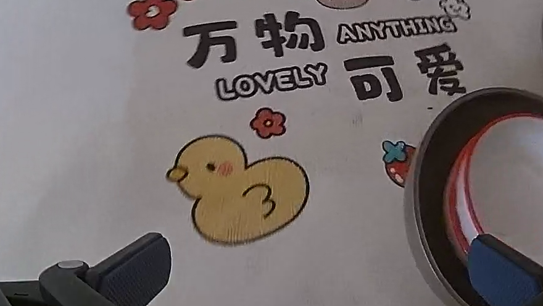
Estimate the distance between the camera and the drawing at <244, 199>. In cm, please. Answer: 23.4
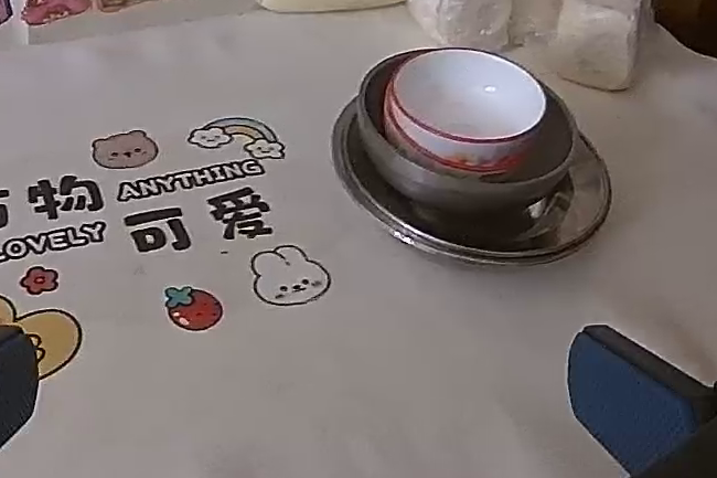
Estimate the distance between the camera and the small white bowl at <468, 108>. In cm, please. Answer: 45.1
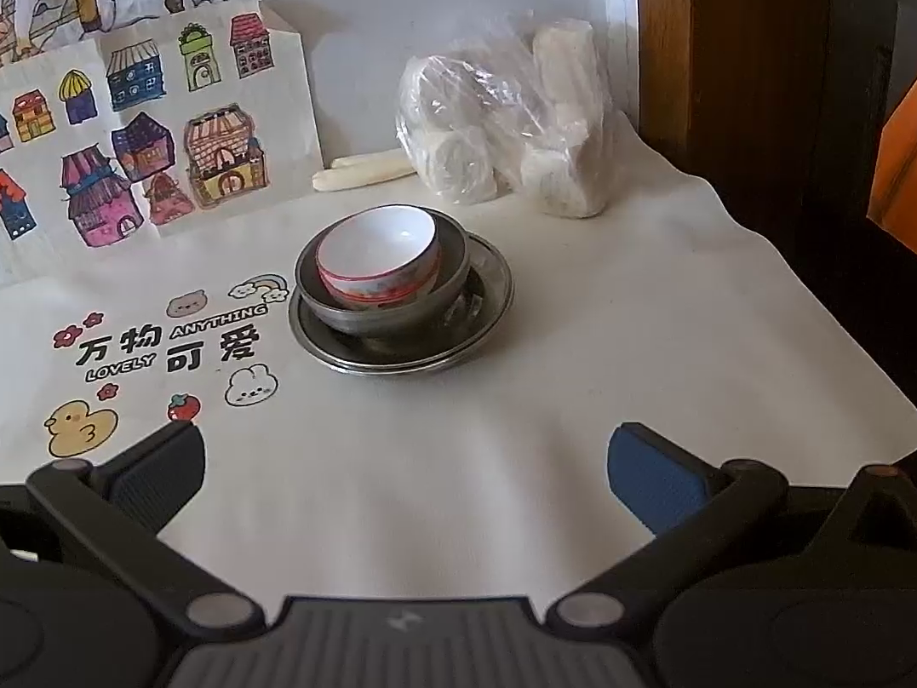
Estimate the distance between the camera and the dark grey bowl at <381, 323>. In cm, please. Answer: 41.6
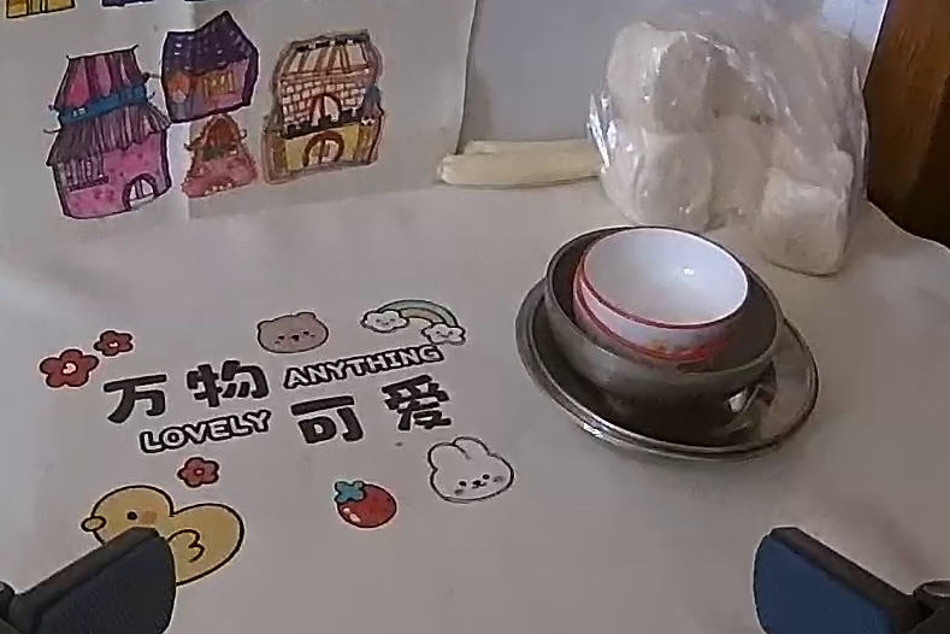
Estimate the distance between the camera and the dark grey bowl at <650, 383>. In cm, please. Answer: 42.4
